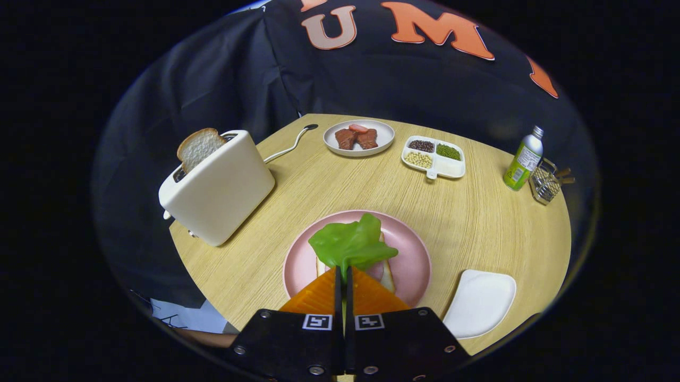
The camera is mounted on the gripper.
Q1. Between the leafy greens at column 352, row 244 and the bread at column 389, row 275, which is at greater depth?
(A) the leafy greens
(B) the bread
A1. B

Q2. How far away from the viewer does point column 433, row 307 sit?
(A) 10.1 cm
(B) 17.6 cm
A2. B

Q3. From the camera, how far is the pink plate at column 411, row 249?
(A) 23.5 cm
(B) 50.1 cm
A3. A

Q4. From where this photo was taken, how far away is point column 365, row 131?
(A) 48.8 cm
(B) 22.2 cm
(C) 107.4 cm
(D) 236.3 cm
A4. A

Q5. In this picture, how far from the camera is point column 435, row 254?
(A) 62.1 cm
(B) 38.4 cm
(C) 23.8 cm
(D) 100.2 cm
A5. C

